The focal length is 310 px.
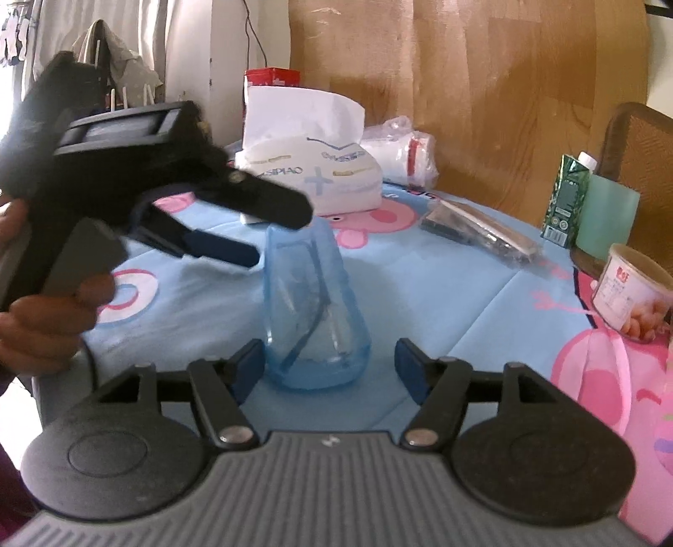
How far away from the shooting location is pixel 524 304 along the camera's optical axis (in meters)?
0.205

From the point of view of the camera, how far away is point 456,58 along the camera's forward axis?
39.9 centimetres

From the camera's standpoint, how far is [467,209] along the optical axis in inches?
12.30

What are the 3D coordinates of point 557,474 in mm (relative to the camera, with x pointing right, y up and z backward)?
(42, -37, -36)

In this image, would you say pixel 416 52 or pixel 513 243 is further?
pixel 416 52

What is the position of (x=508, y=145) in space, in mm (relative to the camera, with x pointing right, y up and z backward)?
(286, 198, -407)

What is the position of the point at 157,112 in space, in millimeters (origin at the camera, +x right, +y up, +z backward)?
(-55, 51, -81)

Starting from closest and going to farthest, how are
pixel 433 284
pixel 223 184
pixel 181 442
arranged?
pixel 181 442, pixel 223 184, pixel 433 284

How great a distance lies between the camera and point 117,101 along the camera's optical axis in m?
0.609

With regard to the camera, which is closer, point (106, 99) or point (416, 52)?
point (416, 52)

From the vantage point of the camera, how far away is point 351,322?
0.464 feet

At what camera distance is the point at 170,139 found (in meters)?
0.080

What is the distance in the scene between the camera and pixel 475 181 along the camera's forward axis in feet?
1.542

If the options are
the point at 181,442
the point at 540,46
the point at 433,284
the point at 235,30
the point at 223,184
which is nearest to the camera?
the point at 181,442

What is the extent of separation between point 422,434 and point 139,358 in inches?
6.37

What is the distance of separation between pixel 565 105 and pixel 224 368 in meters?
0.517

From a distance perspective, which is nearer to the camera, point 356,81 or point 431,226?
point 431,226

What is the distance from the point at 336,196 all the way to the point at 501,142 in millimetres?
311

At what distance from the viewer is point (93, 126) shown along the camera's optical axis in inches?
3.43

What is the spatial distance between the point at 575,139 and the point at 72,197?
0.552 m

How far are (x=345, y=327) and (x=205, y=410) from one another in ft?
0.275

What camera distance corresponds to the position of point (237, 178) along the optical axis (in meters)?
0.109

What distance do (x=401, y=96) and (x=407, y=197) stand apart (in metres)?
0.247
